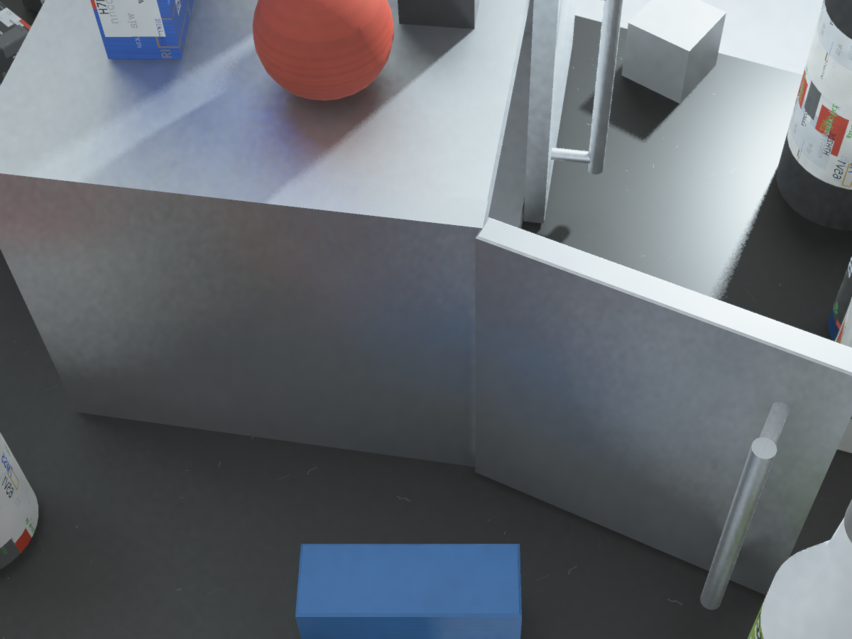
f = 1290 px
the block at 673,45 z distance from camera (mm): 915
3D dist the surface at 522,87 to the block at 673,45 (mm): 111
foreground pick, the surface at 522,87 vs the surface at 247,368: surface at 247,368
